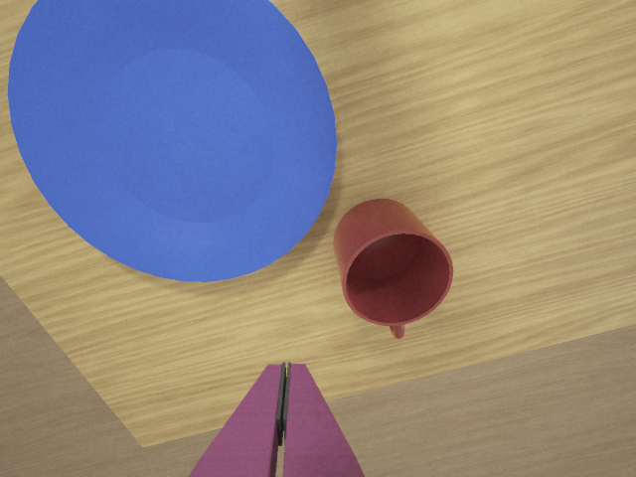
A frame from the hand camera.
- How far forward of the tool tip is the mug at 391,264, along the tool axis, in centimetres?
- 20.1 cm
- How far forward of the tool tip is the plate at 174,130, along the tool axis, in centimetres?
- 19.2 cm
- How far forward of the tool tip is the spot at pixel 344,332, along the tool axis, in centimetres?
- 20.5 cm
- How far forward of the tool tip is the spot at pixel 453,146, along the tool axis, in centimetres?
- 20.4 cm
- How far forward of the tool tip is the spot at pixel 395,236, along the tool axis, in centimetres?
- 20.0 cm
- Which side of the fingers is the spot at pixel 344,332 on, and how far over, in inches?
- 1.8 in right
